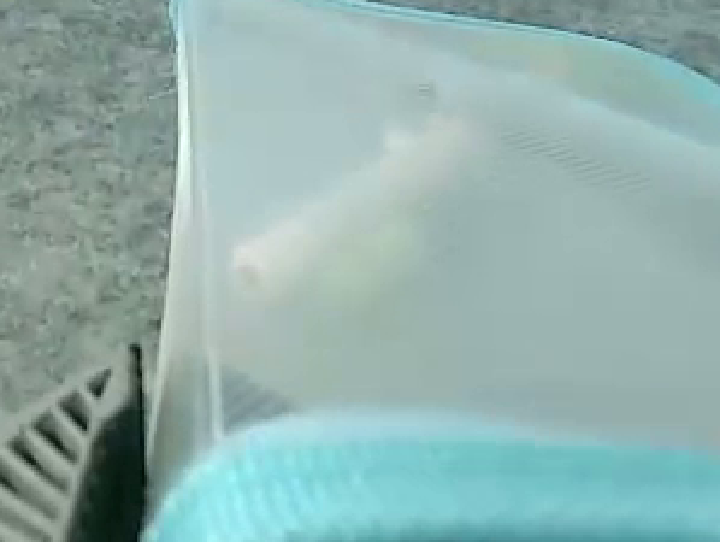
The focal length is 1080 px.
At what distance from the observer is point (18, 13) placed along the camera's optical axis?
27.0 centimetres

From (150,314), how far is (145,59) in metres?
0.08

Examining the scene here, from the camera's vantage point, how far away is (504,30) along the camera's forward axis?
0.871 ft

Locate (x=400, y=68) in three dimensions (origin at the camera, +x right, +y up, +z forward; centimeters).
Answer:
(1.0, 4.8, 25.6)

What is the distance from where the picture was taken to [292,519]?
9.8cm

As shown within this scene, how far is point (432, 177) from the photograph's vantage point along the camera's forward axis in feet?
0.76

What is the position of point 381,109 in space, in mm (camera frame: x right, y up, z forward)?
(5, 36, 245)

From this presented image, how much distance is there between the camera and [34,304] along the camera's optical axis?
22.2 centimetres

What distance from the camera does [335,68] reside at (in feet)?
0.83

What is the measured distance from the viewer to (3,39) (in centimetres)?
26.5

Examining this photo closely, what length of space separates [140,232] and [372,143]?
5.4 cm

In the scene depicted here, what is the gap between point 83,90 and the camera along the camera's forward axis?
258 mm
